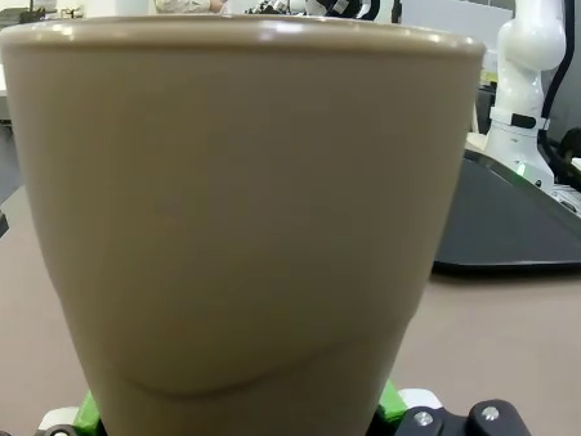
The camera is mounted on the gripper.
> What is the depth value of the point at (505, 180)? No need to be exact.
approximately 576 millimetres
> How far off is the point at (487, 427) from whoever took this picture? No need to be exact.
approximately 91 millimetres
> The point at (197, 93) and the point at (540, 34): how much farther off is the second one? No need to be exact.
approximately 693 millimetres
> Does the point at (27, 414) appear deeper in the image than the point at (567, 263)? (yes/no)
no
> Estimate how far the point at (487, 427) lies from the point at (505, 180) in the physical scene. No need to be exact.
approximately 549 millimetres
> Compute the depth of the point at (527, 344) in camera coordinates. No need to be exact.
approximately 264 millimetres
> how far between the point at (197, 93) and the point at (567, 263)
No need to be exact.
approximately 389 millimetres
